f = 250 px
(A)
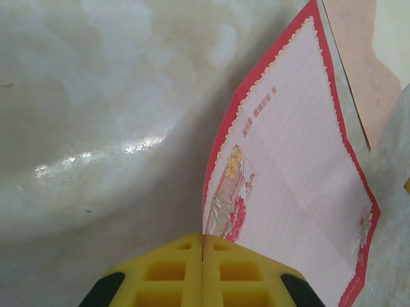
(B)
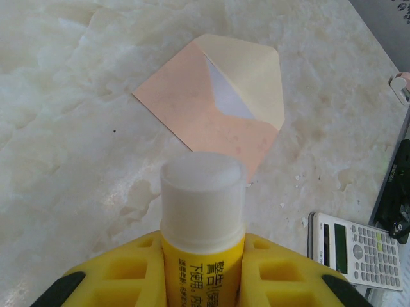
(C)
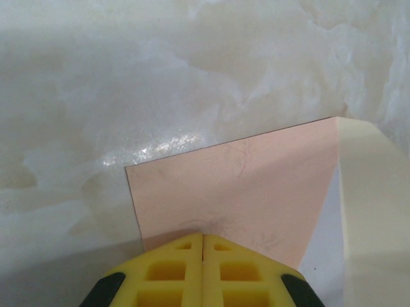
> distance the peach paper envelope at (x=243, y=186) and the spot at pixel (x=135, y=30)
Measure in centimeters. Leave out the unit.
7.0
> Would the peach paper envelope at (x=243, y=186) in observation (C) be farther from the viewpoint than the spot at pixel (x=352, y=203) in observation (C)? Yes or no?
no
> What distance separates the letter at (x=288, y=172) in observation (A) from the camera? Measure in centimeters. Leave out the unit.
17.3
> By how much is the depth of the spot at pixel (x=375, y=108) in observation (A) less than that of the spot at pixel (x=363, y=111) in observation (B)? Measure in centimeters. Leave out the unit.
18.7
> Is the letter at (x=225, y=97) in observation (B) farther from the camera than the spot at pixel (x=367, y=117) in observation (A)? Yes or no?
yes
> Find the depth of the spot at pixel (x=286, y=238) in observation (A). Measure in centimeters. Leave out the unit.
17.7
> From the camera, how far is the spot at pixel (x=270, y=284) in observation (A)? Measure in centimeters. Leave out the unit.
6.0
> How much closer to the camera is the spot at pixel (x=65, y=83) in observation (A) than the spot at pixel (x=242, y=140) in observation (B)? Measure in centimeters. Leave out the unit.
21.4
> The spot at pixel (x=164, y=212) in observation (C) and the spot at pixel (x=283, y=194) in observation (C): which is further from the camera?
spot at pixel (x=283, y=194) in observation (C)
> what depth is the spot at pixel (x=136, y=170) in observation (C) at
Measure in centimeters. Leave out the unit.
8.3
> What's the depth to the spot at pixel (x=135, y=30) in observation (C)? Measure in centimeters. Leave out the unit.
8.3
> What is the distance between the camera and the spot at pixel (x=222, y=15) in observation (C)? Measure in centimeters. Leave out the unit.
10.0
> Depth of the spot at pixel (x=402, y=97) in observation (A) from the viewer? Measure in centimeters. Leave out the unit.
30.5
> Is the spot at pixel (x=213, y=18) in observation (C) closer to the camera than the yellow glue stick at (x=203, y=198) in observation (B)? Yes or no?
no
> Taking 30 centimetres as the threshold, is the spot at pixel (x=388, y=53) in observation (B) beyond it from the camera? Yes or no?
yes
